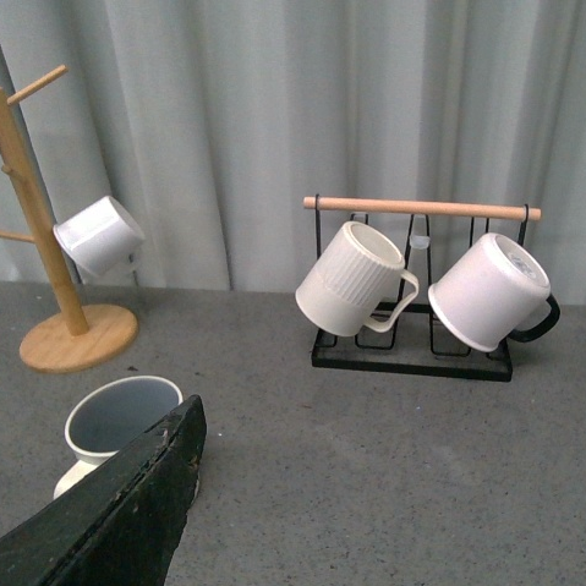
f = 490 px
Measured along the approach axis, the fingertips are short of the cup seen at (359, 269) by 0.34 metres.
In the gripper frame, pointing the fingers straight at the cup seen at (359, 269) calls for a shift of 0.01 metres left and 0.14 metres down.
